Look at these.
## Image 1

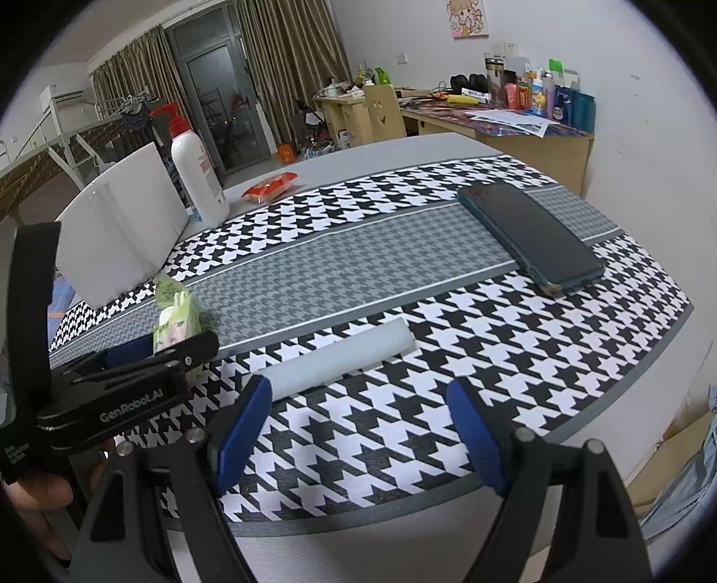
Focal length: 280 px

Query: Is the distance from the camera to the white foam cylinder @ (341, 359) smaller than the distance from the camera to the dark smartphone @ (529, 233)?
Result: Yes
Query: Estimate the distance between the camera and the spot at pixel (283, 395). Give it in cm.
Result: 15.2 cm
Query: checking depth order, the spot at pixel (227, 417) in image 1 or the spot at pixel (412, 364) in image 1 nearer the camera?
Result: The spot at pixel (227, 417) in image 1
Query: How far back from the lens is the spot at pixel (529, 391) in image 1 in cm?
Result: 12.8 cm
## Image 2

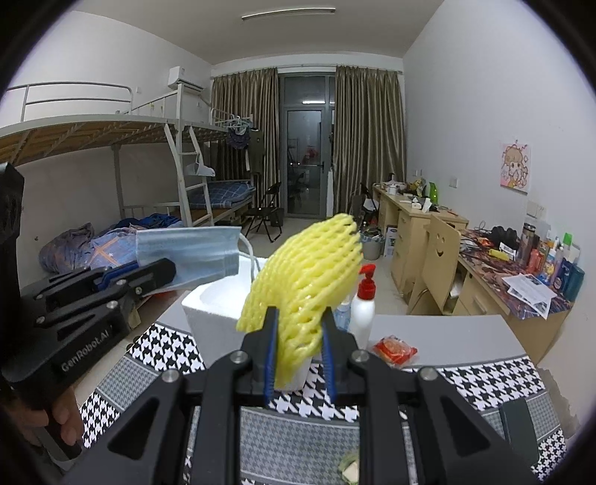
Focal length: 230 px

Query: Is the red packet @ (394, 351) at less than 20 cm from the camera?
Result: No
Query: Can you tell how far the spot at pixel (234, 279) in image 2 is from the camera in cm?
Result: 41.1 cm
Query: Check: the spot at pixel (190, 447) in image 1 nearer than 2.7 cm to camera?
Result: No
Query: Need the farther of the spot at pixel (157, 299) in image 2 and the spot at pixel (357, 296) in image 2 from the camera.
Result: The spot at pixel (157, 299) in image 2
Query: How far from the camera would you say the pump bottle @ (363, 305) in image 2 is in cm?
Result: 32.7 cm
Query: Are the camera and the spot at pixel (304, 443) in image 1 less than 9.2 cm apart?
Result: No
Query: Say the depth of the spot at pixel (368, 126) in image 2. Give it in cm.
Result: 313.5 cm
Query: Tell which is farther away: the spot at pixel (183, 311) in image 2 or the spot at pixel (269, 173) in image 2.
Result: The spot at pixel (269, 173) in image 2
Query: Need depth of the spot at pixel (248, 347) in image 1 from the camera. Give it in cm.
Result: 18.6 cm
